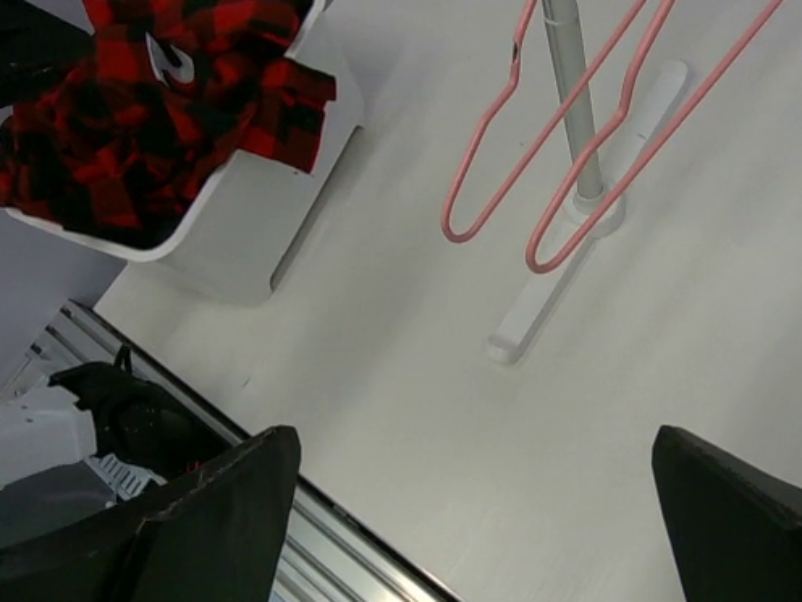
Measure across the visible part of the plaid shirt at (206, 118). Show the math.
Real span ≈ 30.4 cm
Edge pixels: (13, 114), (322, 121)
Span in the image = √((322 − 13)² + (121 − 114)²) = 309 px
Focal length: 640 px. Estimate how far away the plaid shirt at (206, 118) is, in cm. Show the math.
Distance from the camera = focal length × real span / span in the image = 640 × 30.4 / 309 = 63.0 cm
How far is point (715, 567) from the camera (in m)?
0.112
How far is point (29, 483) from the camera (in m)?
0.740
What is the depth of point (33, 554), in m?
0.076
